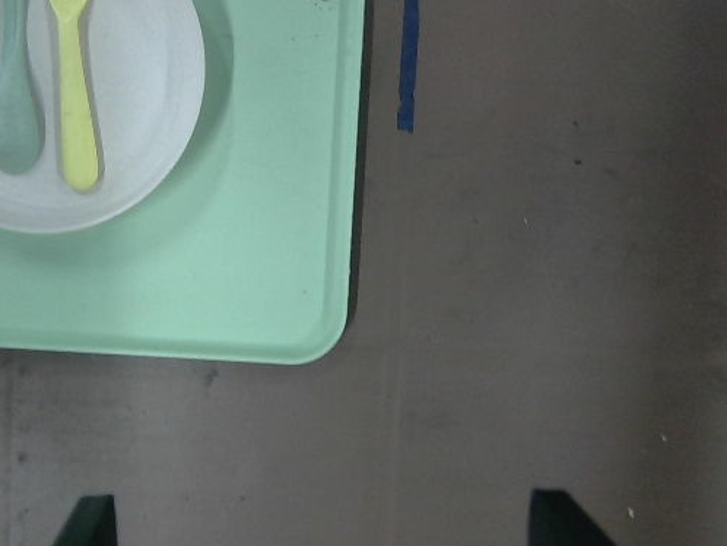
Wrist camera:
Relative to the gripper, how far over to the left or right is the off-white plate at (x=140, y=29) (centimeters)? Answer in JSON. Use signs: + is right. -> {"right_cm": -9.4}
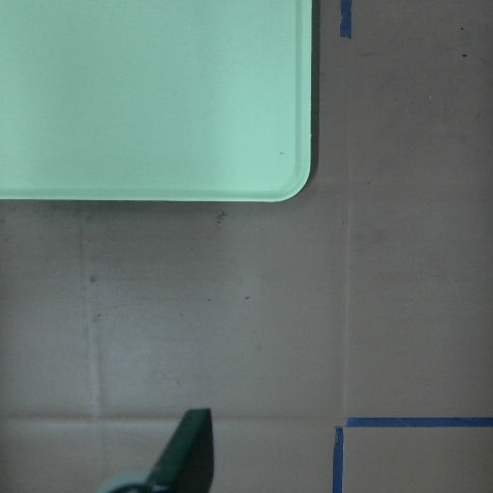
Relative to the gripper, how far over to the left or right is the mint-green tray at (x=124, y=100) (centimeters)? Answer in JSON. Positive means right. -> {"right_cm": -19.1}
